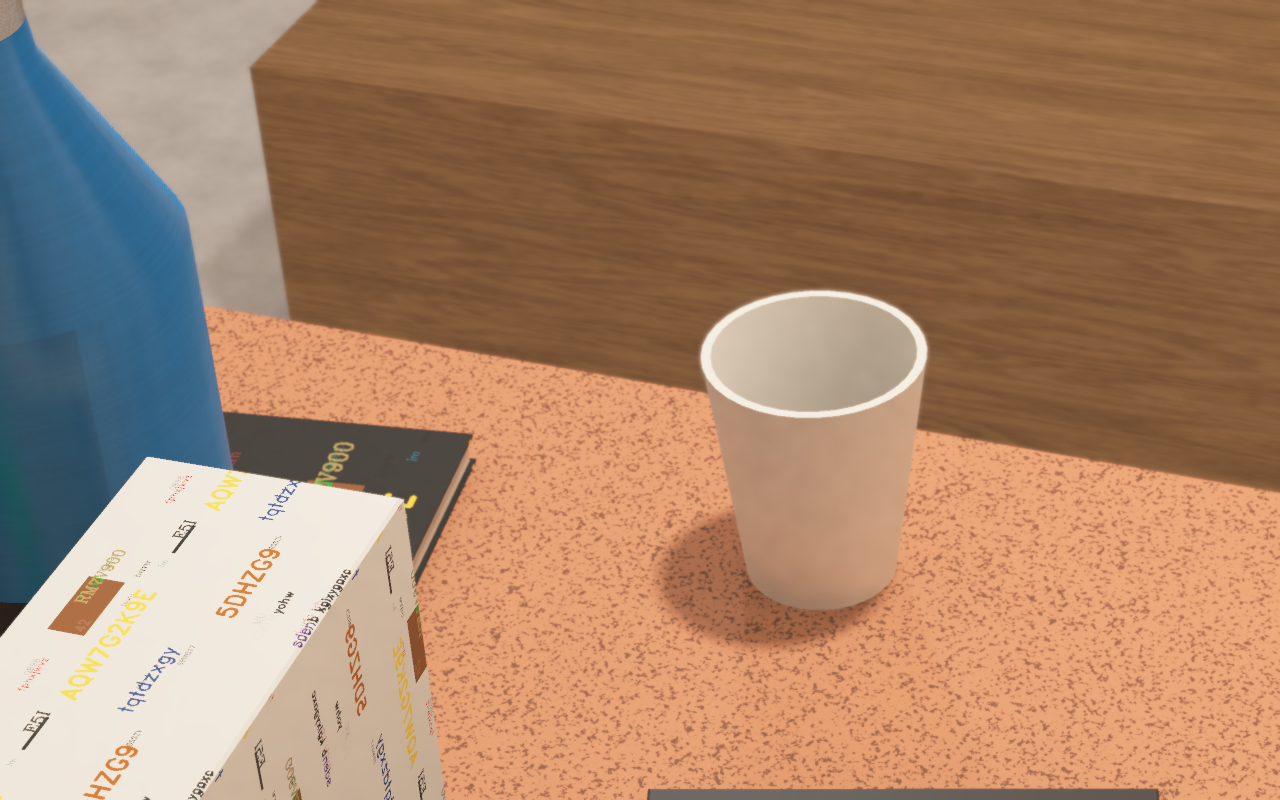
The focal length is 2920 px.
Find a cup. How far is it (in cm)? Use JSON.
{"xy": [817, 464], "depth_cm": 91.2}
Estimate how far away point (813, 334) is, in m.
0.961
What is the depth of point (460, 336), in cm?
226.7
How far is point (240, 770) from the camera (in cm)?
60.3
